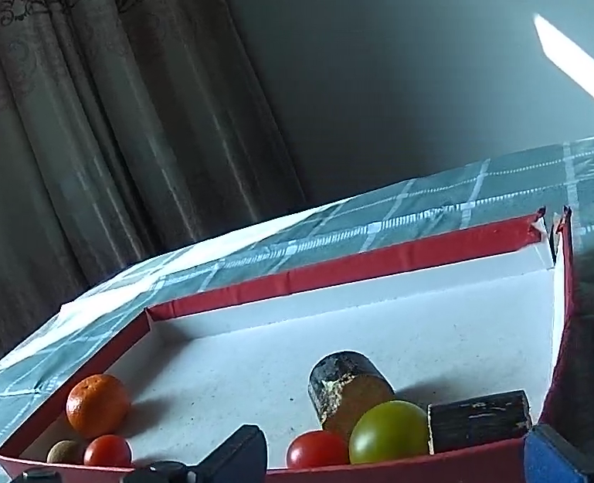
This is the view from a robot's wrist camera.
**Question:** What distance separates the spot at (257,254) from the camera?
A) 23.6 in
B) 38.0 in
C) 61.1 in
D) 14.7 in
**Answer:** A

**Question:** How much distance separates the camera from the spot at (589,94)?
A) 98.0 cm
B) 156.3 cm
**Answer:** A

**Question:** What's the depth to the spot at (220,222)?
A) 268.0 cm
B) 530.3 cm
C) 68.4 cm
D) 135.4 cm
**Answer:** D

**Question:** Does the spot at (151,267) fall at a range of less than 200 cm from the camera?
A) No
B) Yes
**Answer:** B

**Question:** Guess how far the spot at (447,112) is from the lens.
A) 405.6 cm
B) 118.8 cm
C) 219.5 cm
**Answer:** B

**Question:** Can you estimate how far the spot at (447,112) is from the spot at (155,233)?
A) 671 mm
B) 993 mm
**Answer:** A

